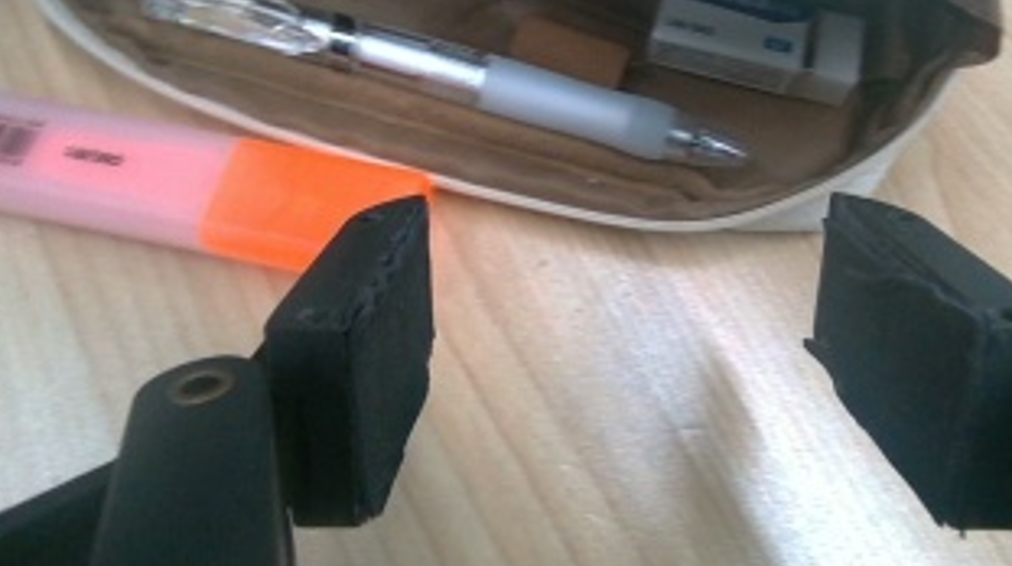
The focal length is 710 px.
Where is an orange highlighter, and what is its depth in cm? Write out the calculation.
Pixel: (135, 174)
Edges: (136, 237), (159, 125)
Size in the image = √((159 - 136)² + (237 - 125)²) = 114 px
True size ≈ 2.3 cm
Distance from the camera = focal length × true size / size in the image = 710 × 2.3 / 114 = 14.3 cm
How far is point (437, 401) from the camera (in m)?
0.138
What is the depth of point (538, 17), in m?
0.162
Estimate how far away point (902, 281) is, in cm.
7.8
